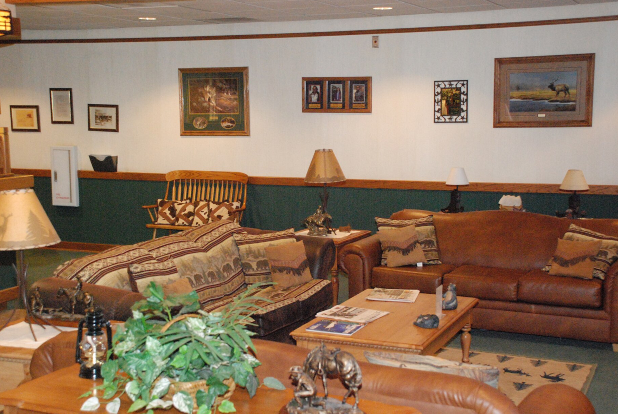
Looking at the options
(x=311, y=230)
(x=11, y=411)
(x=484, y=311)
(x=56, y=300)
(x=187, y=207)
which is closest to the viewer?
(x=11, y=411)

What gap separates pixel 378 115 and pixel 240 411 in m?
6.21

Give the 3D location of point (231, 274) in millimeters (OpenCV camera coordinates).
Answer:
(-593, 521, 5119)

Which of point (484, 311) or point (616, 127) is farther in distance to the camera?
point (616, 127)

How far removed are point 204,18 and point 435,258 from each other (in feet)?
13.1

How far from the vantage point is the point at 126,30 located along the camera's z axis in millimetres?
8803

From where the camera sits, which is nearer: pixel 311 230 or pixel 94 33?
pixel 311 230

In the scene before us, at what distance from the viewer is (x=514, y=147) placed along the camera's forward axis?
734 cm

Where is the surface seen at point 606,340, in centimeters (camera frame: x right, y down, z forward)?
(224, 101, 503)

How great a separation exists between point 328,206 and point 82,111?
12.1ft

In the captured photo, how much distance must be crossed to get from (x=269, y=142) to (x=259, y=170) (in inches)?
14.9

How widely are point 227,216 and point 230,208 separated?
0.12m

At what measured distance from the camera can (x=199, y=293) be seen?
4640mm

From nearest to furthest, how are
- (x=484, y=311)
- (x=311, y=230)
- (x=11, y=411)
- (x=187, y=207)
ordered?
(x=11, y=411) < (x=484, y=311) < (x=311, y=230) < (x=187, y=207)

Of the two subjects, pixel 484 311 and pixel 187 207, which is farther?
pixel 187 207

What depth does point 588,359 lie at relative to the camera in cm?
486

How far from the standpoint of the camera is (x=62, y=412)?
6.55ft

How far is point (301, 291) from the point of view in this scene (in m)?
5.04

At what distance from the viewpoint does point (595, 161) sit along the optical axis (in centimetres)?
704

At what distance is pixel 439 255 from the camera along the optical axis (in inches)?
246

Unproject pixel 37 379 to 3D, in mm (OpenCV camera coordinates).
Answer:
(-921, 587, 2252)

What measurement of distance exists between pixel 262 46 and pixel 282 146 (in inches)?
49.6

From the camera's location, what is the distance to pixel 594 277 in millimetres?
5200
